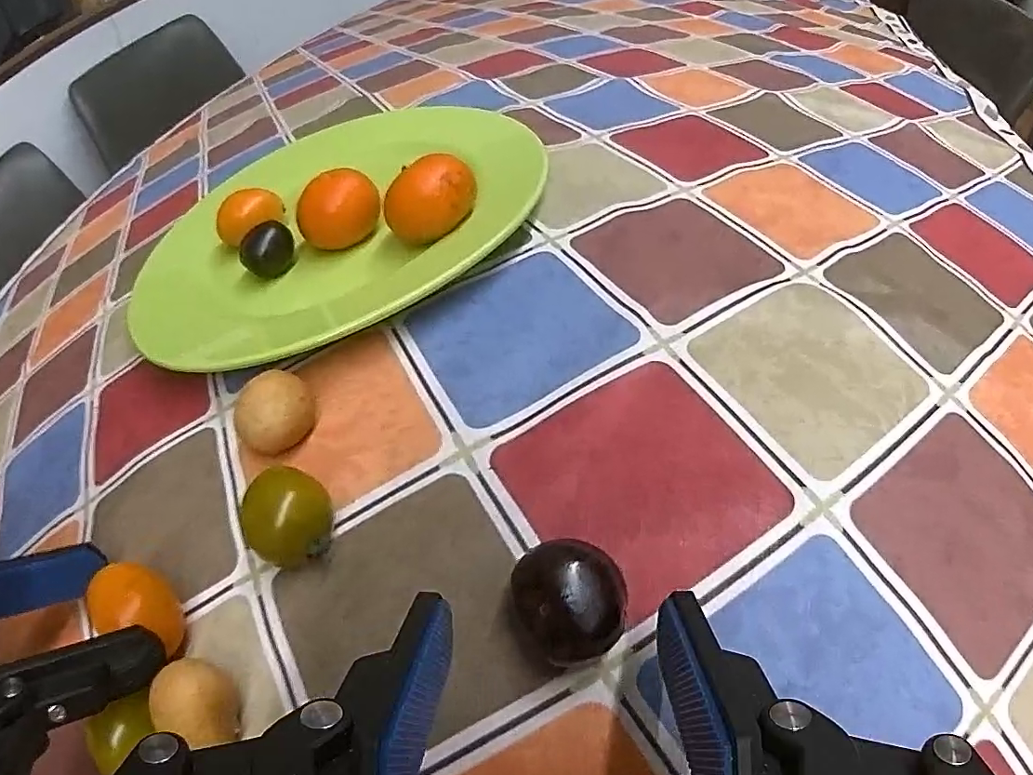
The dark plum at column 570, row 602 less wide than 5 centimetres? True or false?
True
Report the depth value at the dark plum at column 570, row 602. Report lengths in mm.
Approx. 120 millimetres
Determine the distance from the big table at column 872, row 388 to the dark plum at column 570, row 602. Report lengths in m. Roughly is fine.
Approx. 0.13 metres
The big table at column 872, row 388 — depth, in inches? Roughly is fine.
Approx. 7 inches
